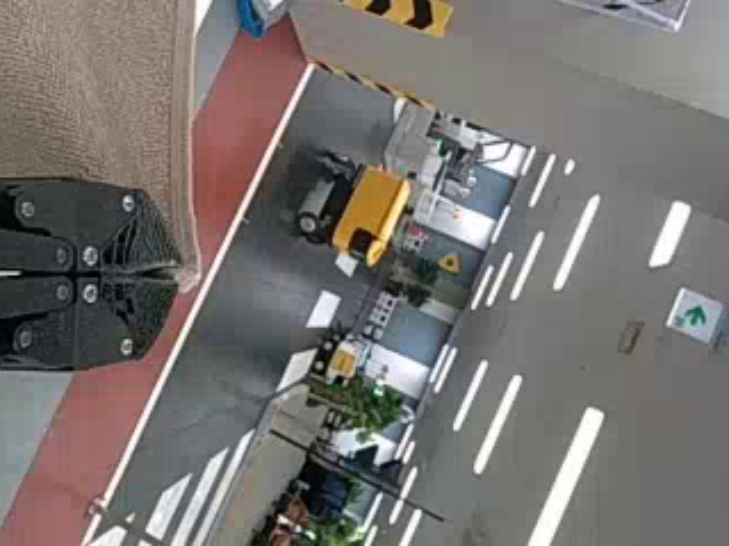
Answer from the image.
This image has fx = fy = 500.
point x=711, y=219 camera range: 3.31m
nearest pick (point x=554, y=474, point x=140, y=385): Point x=140, y=385
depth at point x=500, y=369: 7.27m
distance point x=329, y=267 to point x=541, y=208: 5.06m
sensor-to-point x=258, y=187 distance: 3.13m
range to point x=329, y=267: 6.35m
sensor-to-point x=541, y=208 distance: 9.50m
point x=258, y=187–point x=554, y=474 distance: 3.14m
